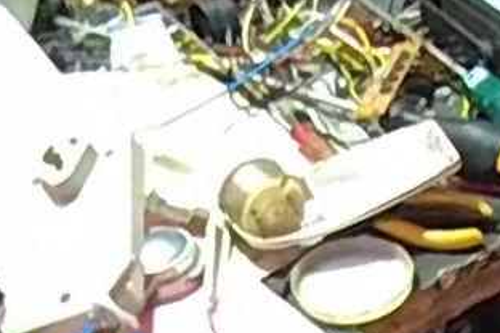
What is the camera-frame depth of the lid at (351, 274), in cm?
45.3
